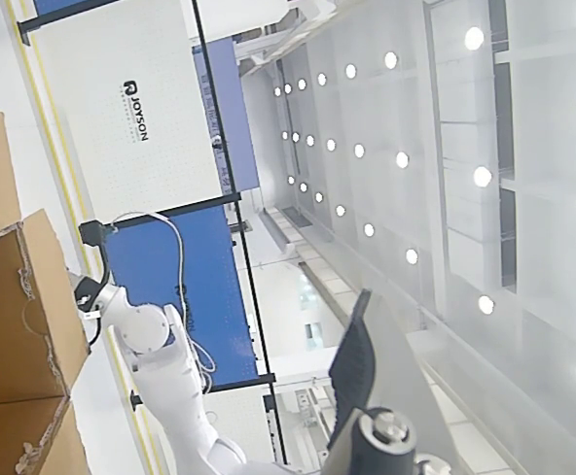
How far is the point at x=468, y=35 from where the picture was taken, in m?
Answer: approx. 6.034 metres
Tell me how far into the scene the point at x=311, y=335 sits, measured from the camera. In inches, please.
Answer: approx. 277.2 inches
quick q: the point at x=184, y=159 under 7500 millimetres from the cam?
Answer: yep
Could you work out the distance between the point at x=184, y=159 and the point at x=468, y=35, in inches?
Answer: approx. 169.5 inches
